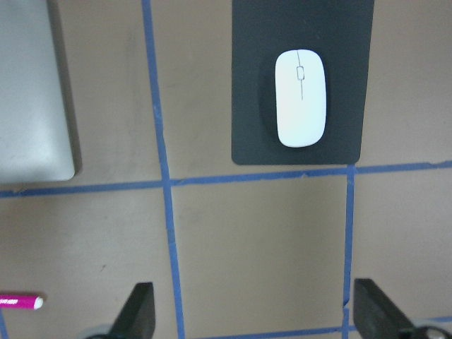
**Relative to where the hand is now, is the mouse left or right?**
Right.

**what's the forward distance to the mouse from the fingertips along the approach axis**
About 0.227 m.

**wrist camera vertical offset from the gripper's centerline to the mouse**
0.127 m up.

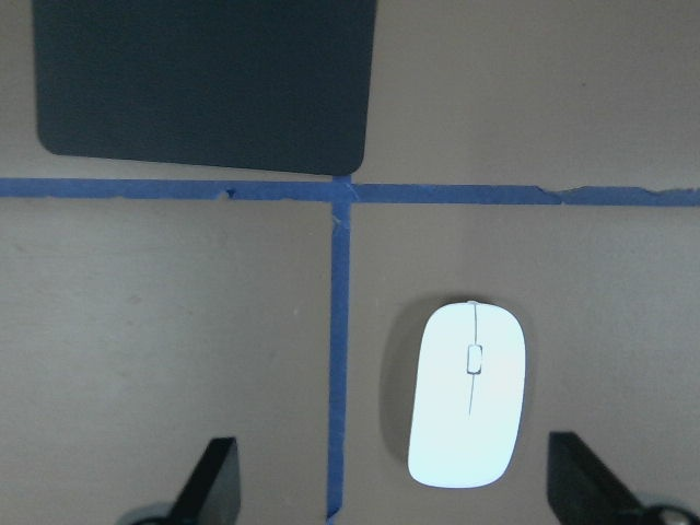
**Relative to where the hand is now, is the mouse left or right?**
Right.

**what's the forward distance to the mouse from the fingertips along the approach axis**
About 0.106 m.

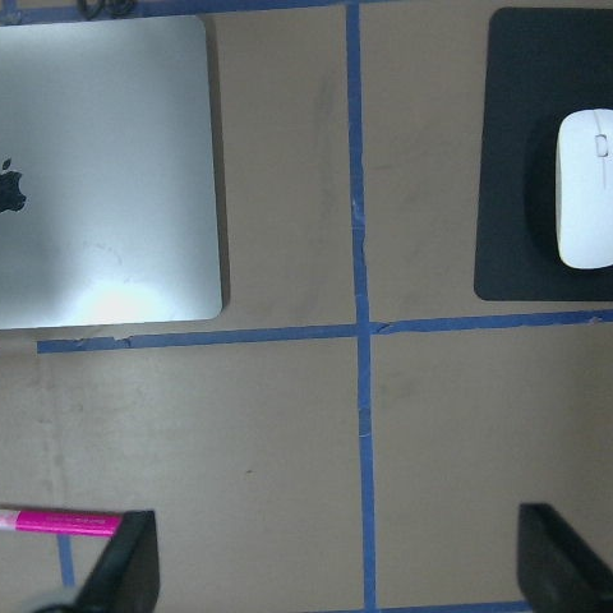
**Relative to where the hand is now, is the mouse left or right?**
Right.

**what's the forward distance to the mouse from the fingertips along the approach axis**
About 0.268 m.

